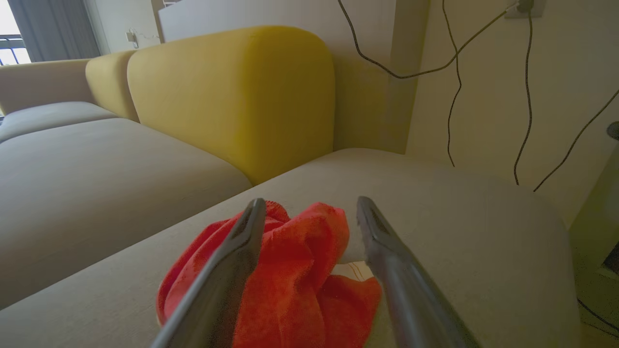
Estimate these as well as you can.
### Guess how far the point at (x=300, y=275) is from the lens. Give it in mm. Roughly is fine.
Approx. 162 mm.

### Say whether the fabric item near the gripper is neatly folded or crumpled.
crumpled

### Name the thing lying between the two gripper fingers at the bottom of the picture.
a red-orange cloth

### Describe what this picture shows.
A gripper is positioned over a crumpled red-orange cloth on a grey sofa with yellow back cushions, with dark cables hanging along the wall behind it.

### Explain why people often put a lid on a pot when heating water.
A lid keeps the heat in, so the water boils faster.

